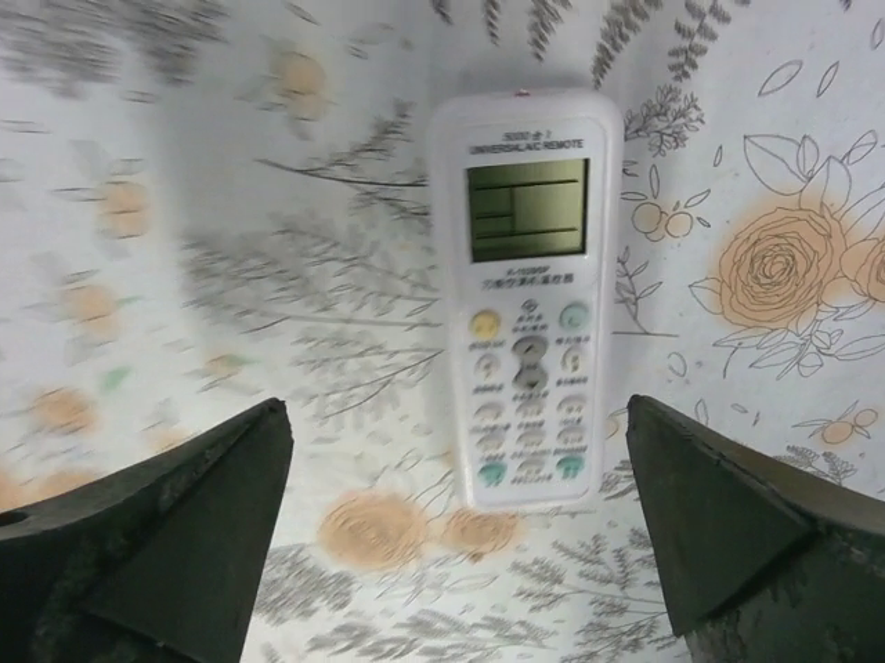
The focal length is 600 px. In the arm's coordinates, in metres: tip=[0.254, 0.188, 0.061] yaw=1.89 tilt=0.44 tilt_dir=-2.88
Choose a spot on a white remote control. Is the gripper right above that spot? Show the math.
White remote control: pixel (523, 145)
Spot straight below the gripper: (457, 360)
Offset right in the picture ≈ 0.018 m
Offset up in the picture ≈ 0.060 m
Picture right, in the arm's axes = (cos(yaw), sin(yaw)) = (cos(1.89), sin(1.89)) = (-0.314, 0.949)
Picture up, in the arm's axes = (-sin(yaw), cos(yaw)) = (-0.949, -0.314)
Move = offset right · picture right + offset up · picture up = 0.018 · (-0.314, 0.949) + 0.060 · (-0.949, -0.314) = (-0.063, -0.002) m
Goal = tip + move = (0.254, 0.188) + (-0.063, -0.002) = (0.191, 0.186) m
Distance to move = √((-0.063)² + (-0.002)²) = 0.063 m
Lined up (within 0.02 m)? 0.063 ≥ 0.02, so no
